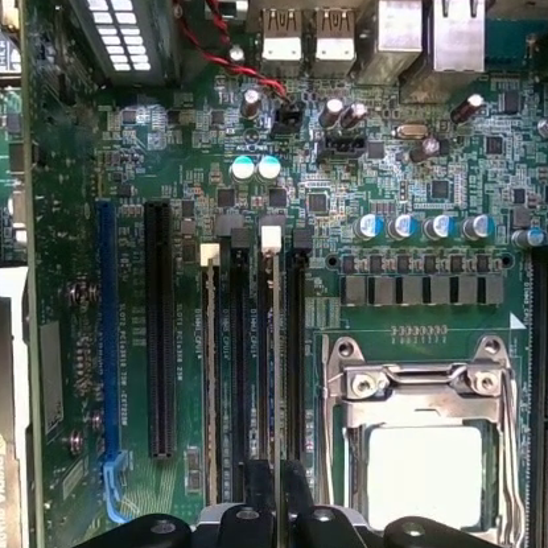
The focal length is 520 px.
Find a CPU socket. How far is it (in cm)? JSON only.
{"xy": [421, 443], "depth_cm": 18.9}
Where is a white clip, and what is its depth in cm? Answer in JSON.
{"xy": [271, 237], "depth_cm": 17.1}
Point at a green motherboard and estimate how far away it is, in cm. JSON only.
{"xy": [421, 194], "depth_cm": 19.2}
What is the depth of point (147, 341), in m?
0.19
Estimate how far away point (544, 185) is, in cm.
19.4
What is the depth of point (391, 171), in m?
0.19
